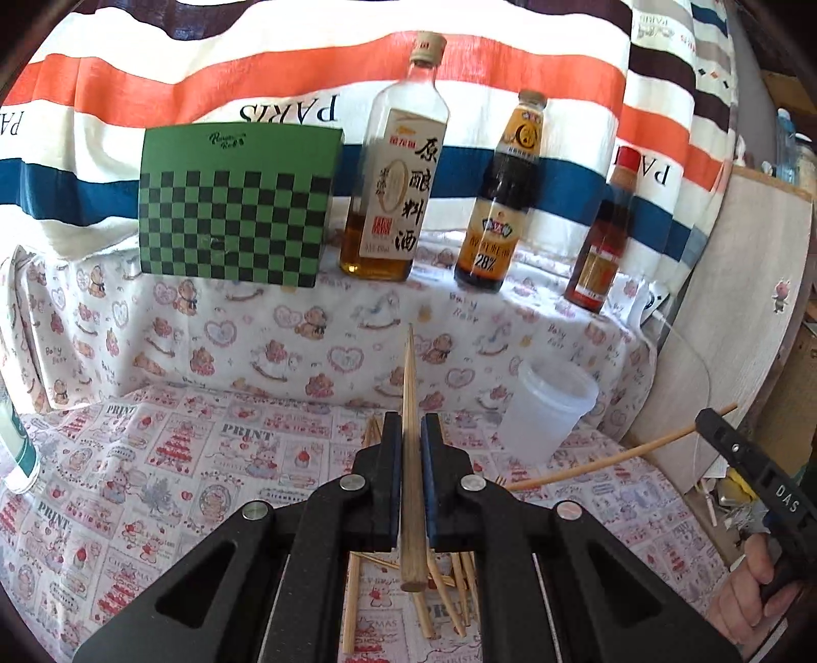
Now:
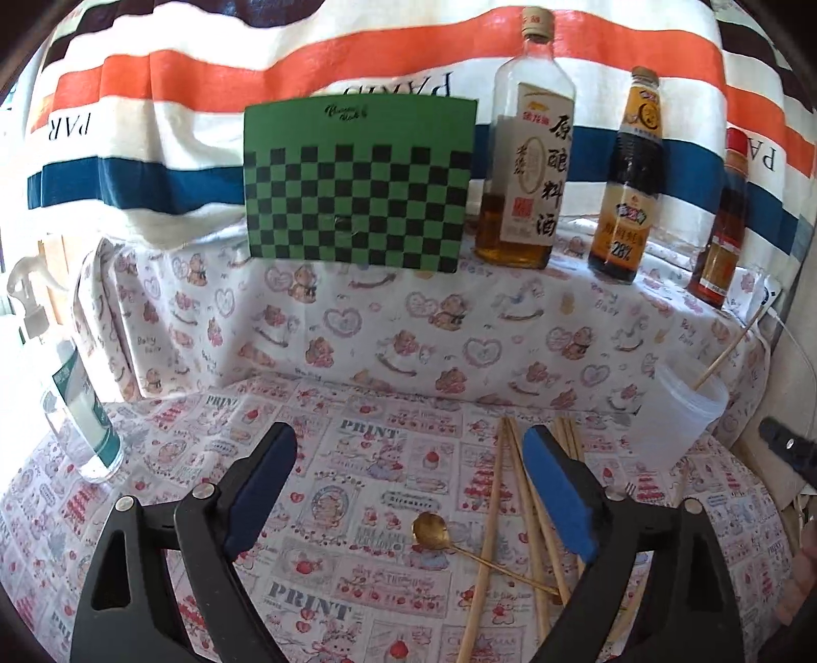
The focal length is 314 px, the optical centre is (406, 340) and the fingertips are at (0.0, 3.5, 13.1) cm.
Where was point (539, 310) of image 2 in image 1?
[396, 319]
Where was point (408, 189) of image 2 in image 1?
[272, 213]
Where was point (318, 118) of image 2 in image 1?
[203, 144]
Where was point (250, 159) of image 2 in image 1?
[145, 180]
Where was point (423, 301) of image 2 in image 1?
[288, 313]
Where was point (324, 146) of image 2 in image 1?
[206, 171]
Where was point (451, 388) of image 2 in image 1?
[319, 393]
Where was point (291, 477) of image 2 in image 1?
[181, 478]
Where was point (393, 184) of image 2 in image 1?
[261, 207]
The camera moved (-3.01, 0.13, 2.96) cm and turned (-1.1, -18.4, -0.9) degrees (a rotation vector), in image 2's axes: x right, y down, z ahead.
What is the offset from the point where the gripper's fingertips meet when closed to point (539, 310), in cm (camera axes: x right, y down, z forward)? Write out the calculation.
Same point in image 1: (396, 319)
Lens distortion: too large to triangulate
Depth ≈ 25.6 cm
Right of the camera ≈ 11.6 cm
Down from the camera ≈ -2.7 cm
Offset = (right, down, depth) - fingertips = (11.6, -2.7, 25.6) - (0.0, 3.5, 13.1) = (11.6, -6.2, 12.5) cm
Between the fingers? no
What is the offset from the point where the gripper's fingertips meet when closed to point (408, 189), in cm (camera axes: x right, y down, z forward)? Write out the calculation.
Same point in image 1: (272, 213)
Lens distortion: too large to triangulate
Depth ≈ 19.7 cm
Right of the camera ≈ 0.1 cm
Down from the camera ≈ -10.3 cm
Offset = (right, down, depth) - fingertips = (0.1, -10.3, 19.7) - (0.0, 3.5, 13.1) = (0.1, -13.8, 6.6) cm
Between the fingers? no
